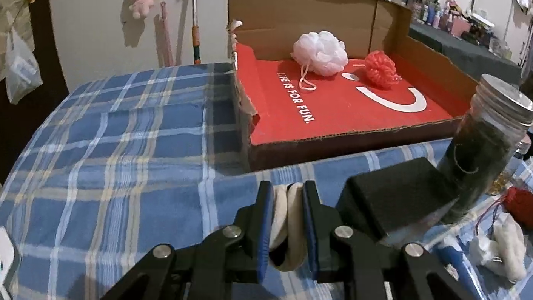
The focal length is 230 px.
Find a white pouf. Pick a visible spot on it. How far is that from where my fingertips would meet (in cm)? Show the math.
Where the fingertips would meet: pixel (286, 189), depth ≈ 13.1 cm
White pouf: pixel (320, 52), depth ≈ 32.9 cm
Ahead = object depth - fingertip depth = 32.9 - 13.1 = 19.8 cm
Right of the fingertips ≈ 5.1 cm
Down from the fingertips ≈ -14.8 cm
Straight-line distance = sqrt(ahead^2 + right^2 + down^2) = sqrt(19.8^2 + 5.1^2 + (-14.8)^2) = 25.2 cm
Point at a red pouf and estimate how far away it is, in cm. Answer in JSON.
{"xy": [381, 69], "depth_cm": 34.5}
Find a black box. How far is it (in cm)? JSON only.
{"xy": [396, 200], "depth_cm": 10.9}
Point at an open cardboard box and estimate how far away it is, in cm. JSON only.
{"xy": [343, 109], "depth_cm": 29.2}
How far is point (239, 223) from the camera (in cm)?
8.1
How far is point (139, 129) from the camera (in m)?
0.232
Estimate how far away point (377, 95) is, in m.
0.334
